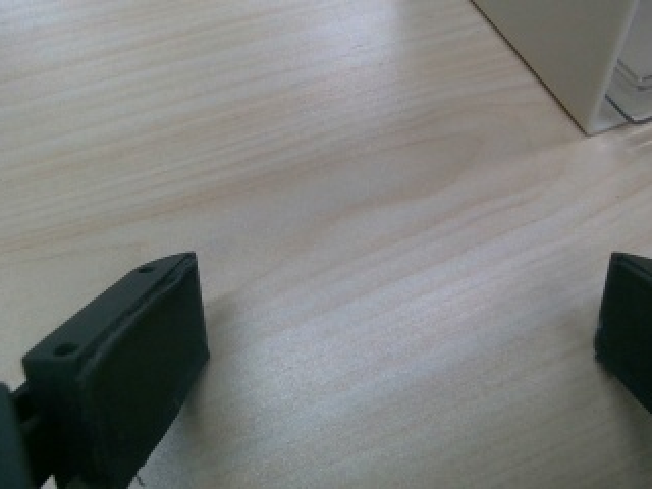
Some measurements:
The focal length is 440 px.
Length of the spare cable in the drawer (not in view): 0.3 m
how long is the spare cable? 0.3 m
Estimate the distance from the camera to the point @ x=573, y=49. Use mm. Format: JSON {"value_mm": 117}
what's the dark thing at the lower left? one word gripper
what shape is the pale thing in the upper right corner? boxy, with straight edges
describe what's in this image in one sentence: Two dark gripper fingers are held open over a light wood-grain surface, with part of a pale boxy object at the top right.
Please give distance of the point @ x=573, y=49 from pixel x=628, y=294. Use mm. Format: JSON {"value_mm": 77}
